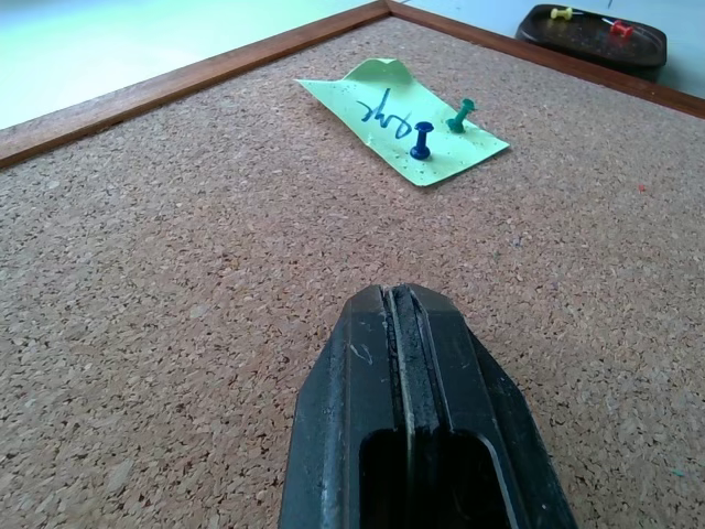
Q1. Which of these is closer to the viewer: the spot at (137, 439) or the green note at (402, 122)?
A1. the spot at (137, 439)

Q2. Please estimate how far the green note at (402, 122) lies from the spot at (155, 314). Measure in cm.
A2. 12.2cm

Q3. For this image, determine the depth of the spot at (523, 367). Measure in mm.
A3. 104mm

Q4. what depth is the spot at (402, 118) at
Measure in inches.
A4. 7.1in

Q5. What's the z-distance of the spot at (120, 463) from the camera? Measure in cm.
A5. 8.3cm

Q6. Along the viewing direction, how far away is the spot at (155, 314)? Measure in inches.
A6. 4.2in

